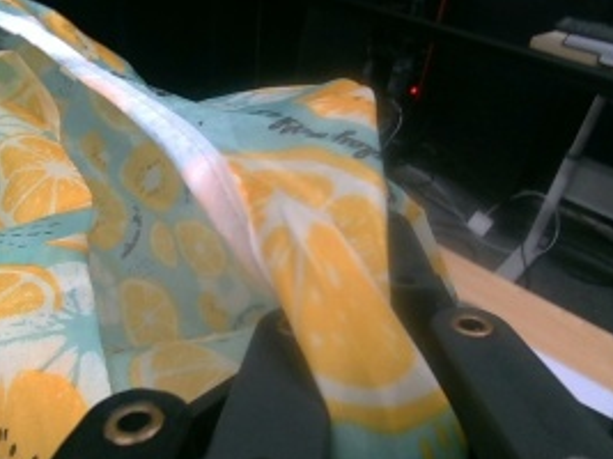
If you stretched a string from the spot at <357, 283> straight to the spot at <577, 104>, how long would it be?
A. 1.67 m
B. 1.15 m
A.
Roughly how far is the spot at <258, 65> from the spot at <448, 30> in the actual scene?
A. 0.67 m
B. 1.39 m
A.
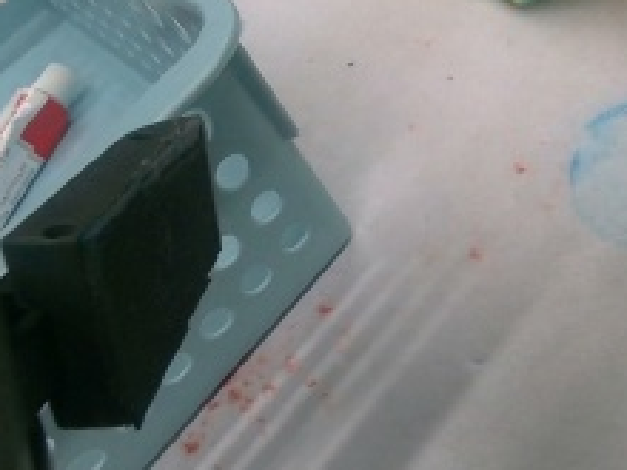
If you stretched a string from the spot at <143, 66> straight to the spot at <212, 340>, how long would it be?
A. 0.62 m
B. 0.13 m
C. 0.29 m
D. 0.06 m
B.
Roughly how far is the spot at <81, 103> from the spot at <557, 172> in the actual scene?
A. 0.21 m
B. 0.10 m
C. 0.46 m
A.
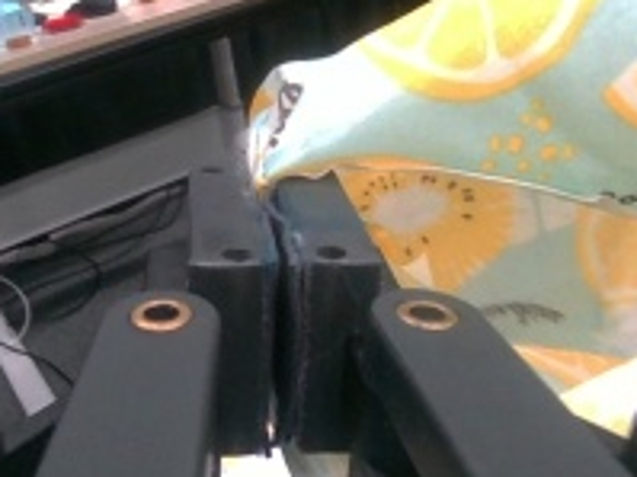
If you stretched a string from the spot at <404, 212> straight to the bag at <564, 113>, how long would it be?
0.04 m
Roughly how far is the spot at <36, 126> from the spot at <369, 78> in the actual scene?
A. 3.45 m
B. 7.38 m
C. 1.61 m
C.
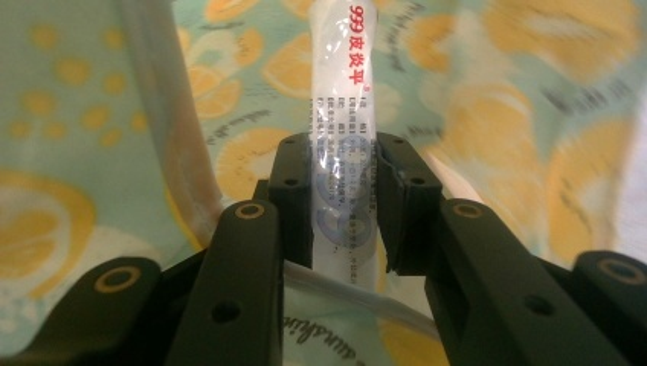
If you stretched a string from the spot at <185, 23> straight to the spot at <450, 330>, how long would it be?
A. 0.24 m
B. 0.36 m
A.
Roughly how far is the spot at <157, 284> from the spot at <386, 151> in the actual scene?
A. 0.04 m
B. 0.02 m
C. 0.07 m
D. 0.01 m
C.
